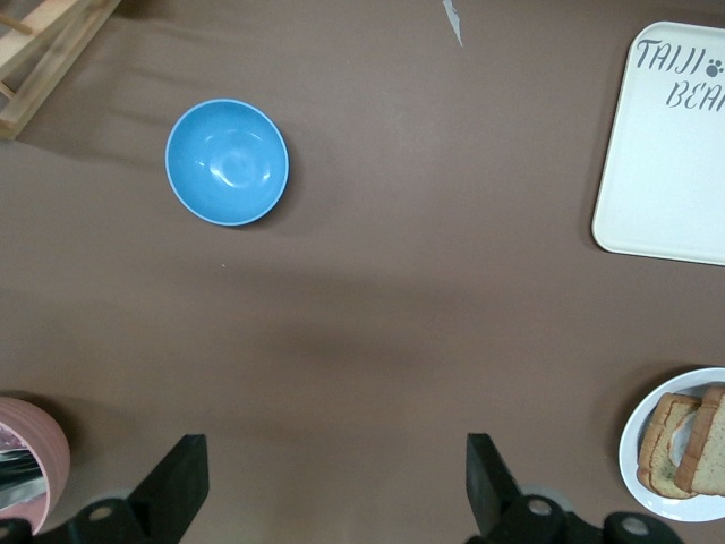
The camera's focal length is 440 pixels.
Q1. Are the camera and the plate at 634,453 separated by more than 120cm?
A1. No.

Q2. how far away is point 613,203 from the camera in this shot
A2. 53.7cm.

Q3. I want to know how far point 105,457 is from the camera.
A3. 59.8cm.

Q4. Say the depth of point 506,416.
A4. 58.9cm.

